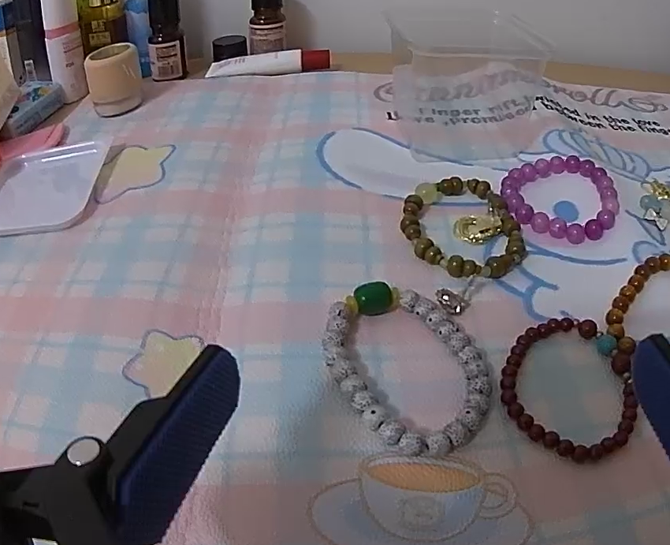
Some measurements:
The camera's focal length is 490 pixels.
depth from camera for the surface at x=262, y=154 -> 29 cm
So which is further, the surface at x=645, y=397 or the surface at x=479, y=60? -> the surface at x=479, y=60
What's the camera depth reading for the surface at x=548, y=333? -> 18 cm
